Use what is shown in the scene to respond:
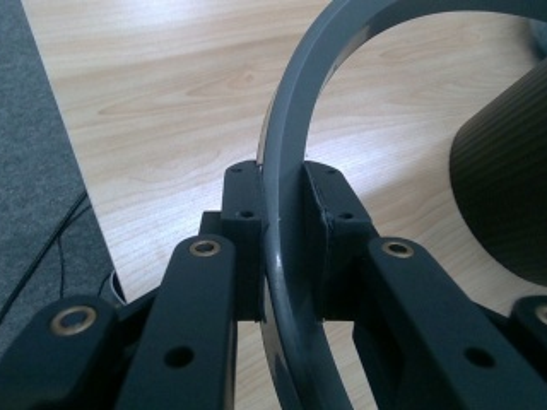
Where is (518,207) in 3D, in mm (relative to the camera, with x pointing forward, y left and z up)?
(310, -201, -2)

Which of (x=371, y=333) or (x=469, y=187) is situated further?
(x=469, y=187)

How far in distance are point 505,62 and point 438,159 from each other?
0.193 metres

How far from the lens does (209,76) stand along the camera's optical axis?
1.103ft

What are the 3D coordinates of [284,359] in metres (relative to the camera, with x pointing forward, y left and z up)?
(0.082, -0.002, -0.034)

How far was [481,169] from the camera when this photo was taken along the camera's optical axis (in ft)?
1.119

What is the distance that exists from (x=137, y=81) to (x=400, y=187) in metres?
0.256

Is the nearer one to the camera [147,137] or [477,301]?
[147,137]

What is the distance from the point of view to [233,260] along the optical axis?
72mm

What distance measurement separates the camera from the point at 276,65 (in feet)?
1.187

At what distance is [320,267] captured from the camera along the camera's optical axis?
0.275 ft

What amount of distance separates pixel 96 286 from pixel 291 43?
27.21 inches

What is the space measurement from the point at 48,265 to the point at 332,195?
0.883 m

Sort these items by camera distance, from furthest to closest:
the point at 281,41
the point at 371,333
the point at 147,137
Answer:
the point at 281,41
the point at 147,137
the point at 371,333

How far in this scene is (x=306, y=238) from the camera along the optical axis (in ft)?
0.306

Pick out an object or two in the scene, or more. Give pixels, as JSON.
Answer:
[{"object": "grey ring", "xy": [282, 171]}]

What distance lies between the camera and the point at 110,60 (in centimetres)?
31.3

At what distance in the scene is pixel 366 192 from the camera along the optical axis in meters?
0.341
